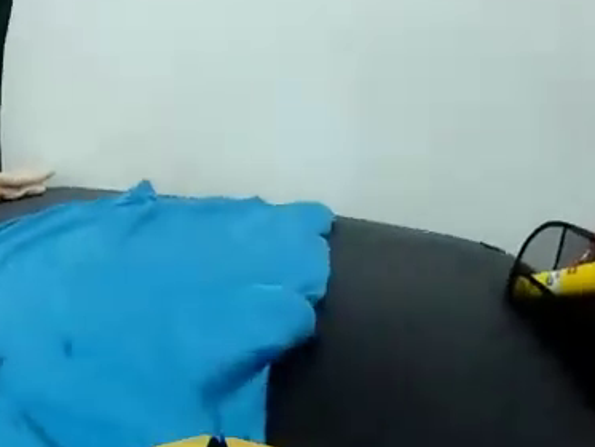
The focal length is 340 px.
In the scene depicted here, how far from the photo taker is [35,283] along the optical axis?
198 millimetres

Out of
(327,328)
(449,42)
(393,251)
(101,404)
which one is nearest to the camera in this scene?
(101,404)

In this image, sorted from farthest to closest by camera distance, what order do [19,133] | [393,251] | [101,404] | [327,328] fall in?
1. [19,133]
2. [393,251]
3. [327,328]
4. [101,404]

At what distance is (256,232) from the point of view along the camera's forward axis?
38.3 centimetres

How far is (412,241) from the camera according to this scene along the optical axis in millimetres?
485

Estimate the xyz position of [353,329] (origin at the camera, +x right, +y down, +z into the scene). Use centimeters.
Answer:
(3.9, 6.8, 21.5)

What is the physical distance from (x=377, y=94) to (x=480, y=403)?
20.40 inches

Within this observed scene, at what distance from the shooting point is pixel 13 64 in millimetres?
693

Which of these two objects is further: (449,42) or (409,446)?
(449,42)

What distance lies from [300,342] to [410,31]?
0.573m

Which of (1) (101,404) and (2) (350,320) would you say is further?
(2) (350,320)

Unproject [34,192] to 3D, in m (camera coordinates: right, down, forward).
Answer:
(-0.590, -0.099, 0.603)

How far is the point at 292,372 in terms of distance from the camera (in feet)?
0.531

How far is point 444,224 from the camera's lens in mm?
575

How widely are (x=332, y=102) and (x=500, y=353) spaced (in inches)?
19.15

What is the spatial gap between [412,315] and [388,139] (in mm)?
395

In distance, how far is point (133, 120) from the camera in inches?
26.04

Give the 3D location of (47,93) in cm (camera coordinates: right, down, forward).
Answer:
(-64.6, -39.8, 69.0)

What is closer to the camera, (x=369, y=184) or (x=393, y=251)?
(x=393, y=251)

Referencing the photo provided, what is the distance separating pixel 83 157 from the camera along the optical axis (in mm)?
708

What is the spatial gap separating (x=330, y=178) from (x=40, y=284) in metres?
0.496

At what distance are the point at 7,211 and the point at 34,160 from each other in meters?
0.393

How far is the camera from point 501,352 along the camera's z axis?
0.670ft
